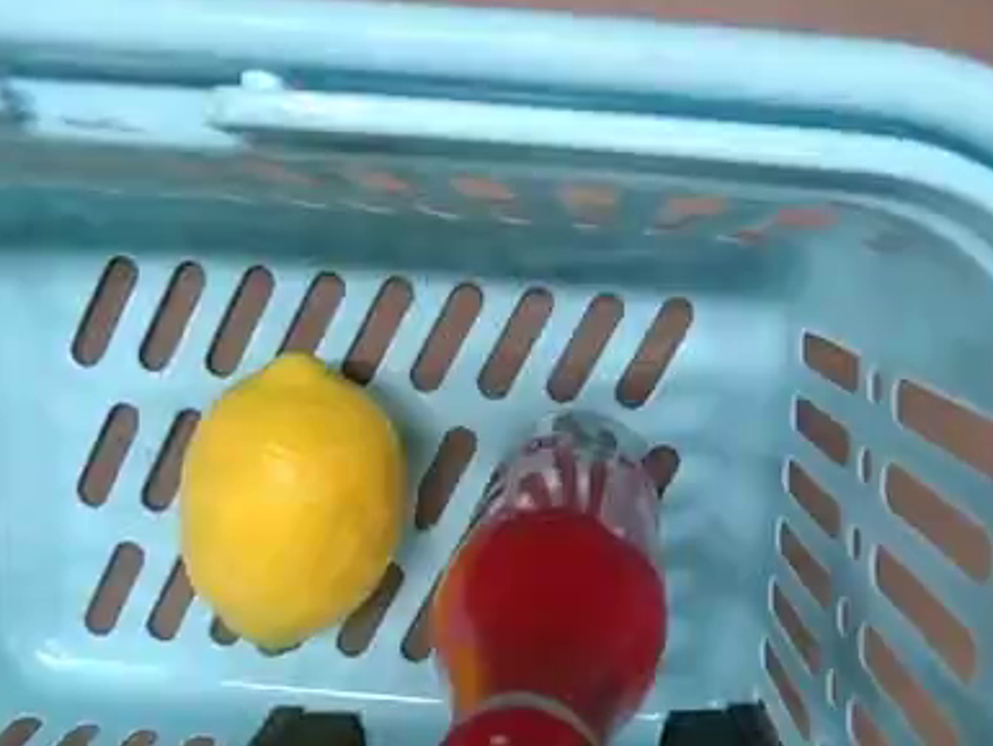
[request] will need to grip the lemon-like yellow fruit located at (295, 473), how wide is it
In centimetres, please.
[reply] Approximately 7.1 cm.
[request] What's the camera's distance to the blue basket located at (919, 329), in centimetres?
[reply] Approximately 19.5 cm.
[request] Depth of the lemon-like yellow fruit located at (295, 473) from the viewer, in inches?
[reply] Approximately 10.6 in.
